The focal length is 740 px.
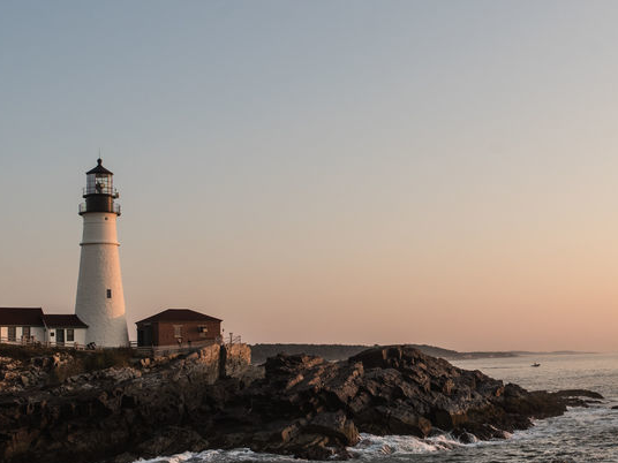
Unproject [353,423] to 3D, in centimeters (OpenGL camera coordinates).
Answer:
(268, -1121, -4270)

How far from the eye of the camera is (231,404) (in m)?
48.2

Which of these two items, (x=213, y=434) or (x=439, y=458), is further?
(x=213, y=434)

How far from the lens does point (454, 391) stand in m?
50.5

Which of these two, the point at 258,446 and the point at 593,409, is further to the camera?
the point at 593,409

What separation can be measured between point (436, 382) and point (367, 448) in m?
12.2

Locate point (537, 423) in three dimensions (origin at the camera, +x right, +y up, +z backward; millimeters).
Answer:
(15756, -13332, -48818)

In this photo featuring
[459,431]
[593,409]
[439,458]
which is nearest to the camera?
[439,458]

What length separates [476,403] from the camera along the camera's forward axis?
49.2m

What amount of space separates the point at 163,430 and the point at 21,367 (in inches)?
495

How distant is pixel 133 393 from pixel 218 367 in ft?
40.6

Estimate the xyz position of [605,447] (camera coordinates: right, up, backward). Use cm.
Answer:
(1524, -1121, -3584)

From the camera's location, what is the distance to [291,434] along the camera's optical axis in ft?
134

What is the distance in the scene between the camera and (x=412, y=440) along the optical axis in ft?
134

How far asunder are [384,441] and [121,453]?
45.6 feet

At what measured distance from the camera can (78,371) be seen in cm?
5429

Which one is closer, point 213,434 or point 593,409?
point 213,434

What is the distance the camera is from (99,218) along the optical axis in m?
70.8

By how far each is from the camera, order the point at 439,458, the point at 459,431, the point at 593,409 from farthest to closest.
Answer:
the point at 593,409 → the point at 459,431 → the point at 439,458

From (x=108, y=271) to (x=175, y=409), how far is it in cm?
2634

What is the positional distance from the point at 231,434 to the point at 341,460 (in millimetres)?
8963

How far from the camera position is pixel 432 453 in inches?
1493

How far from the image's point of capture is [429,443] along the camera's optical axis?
40257 mm
